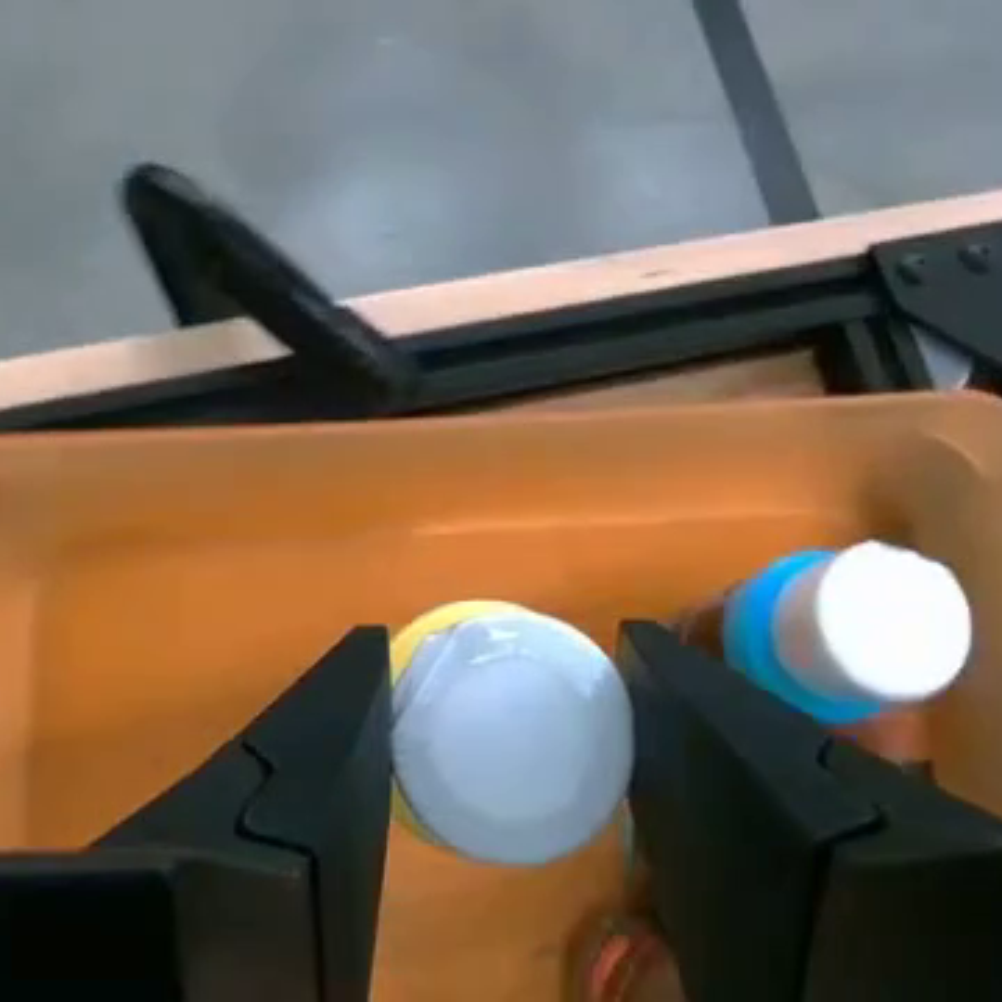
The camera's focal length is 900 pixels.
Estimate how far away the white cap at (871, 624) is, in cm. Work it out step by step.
Actual size ≈ 2.6 cm
Opposite edges: (871, 544), (871, 700)
Size in pixels = 700 - 544 = 156 px
Depth = focal length * actual size / size in pixels = 900 * 2.6 / 156 = 15.0 cm
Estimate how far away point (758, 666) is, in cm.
17.4
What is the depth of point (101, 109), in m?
1.267
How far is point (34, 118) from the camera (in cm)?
125.8
